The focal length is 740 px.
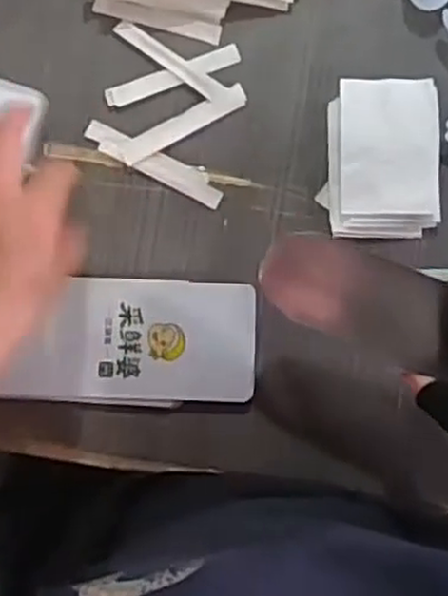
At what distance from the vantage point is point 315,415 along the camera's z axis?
0.518 meters

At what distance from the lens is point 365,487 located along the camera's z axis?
0.516 meters

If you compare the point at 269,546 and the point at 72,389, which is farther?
the point at 72,389

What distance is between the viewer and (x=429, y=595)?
301mm

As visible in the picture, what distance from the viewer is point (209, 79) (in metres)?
0.506

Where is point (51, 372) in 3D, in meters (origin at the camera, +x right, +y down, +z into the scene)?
(-0.115, 0.049, 0.505)

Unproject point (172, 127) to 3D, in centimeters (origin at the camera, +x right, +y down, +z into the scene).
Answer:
(-3.6, -11.9, 50.9)

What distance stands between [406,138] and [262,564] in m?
0.302

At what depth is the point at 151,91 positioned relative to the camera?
1.669 ft

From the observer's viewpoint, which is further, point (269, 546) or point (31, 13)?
point (31, 13)

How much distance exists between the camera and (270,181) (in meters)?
0.511

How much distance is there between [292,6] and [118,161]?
0.164 m

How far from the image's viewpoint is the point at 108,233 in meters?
0.509

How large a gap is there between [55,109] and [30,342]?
16.2 cm

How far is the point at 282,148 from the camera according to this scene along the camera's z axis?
51.0 cm

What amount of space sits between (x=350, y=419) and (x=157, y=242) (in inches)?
7.07

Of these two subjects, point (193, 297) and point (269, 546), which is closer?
point (269, 546)

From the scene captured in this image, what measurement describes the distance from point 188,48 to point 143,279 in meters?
0.166

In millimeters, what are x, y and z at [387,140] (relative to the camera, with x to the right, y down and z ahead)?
(111, -108, 497)

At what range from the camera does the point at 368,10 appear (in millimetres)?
509

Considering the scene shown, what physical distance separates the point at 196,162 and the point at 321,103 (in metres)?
0.097
